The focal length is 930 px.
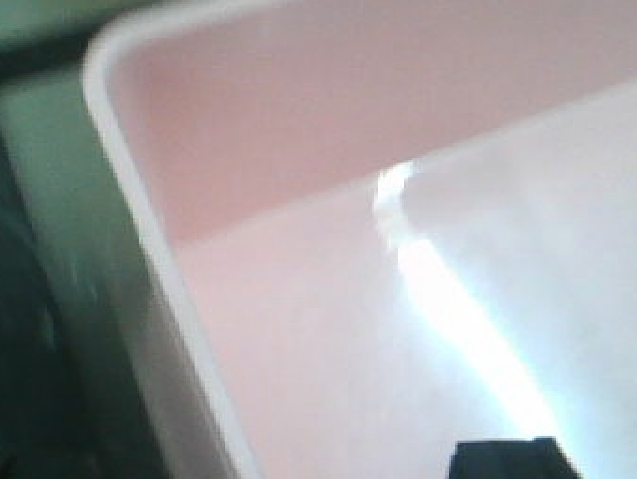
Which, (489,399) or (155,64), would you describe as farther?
(489,399)

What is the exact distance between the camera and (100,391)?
0.257 m

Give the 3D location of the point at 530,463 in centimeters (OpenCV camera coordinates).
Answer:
(2.2, 2.3, 9.8)

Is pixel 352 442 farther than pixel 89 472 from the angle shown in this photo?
Yes

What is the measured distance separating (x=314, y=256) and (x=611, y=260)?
8.9cm

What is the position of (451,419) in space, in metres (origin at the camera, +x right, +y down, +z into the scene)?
(0.037, 0.050, 0.257)

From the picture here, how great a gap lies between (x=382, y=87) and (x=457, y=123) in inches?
1.90

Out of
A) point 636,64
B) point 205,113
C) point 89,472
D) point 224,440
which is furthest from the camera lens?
point 636,64

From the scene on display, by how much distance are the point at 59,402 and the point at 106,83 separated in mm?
117

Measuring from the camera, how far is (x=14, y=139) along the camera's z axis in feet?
0.924

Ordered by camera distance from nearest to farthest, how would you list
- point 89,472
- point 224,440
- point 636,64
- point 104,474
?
point 89,472
point 224,440
point 104,474
point 636,64

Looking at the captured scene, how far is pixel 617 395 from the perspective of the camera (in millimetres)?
265

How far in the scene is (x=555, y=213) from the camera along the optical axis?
284 mm

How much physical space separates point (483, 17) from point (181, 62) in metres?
0.079

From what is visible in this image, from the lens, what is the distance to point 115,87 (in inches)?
6.91

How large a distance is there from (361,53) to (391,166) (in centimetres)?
7.3

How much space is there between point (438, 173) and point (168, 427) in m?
0.110

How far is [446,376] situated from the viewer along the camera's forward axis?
26.1 centimetres

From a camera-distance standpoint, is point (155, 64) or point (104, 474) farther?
point (104, 474)

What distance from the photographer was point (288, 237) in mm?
270

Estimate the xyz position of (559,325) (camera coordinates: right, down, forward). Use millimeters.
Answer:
(69, 25, 270)

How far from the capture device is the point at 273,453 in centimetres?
24.8

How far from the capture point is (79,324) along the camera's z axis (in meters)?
0.263
